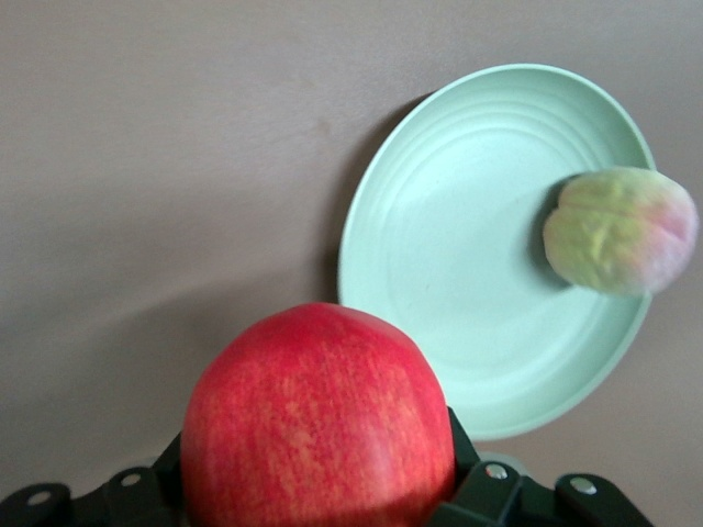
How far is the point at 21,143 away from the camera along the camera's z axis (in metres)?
0.189

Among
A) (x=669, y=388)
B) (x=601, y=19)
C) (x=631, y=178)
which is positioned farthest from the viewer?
(x=669, y=388)

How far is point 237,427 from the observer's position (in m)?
0.101

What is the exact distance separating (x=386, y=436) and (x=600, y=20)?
295 mm

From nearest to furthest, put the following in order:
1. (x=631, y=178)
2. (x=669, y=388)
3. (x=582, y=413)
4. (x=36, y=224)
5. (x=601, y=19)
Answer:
(x=36, y=224), (x=631, y=178), (x=601, y=19), (x=582, y=413), (x=669, y=388)

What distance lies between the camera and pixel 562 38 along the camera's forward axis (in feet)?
0.854

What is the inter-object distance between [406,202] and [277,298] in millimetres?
91

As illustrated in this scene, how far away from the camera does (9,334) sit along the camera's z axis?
0.202 m

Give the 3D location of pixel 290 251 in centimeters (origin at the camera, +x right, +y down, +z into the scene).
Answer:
(-3.5, -0.7, 23.5)

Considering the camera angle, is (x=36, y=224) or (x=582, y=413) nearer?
(x=36, y=224)

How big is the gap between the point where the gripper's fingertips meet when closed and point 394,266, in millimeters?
109

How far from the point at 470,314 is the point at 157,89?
8.52 inches

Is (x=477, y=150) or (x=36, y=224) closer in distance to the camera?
(x=36, y=224)

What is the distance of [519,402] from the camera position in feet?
0.944

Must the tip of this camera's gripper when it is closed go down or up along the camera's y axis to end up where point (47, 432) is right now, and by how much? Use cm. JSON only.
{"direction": "down", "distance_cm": 2.6}

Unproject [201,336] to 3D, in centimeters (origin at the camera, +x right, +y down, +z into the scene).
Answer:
(-8.3, 3.9, 23.0)

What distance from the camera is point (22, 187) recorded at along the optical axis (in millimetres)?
193

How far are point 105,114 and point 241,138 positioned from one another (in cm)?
6.2

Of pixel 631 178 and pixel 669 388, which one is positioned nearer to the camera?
pixel 631 178

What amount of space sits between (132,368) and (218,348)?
0.044 metres

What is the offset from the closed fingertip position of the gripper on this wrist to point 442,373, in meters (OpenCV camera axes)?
(0.067, 0.010, 0.110)

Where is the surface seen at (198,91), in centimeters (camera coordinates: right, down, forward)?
(-7.6, -8.5, 20.6)

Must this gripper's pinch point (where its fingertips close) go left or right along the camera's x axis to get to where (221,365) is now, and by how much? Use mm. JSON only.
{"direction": "left", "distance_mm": 26}

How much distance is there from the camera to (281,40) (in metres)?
0.213

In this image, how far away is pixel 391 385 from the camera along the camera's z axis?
110 millimetres

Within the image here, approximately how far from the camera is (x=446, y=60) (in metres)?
0.241

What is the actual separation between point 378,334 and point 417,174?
142 mm
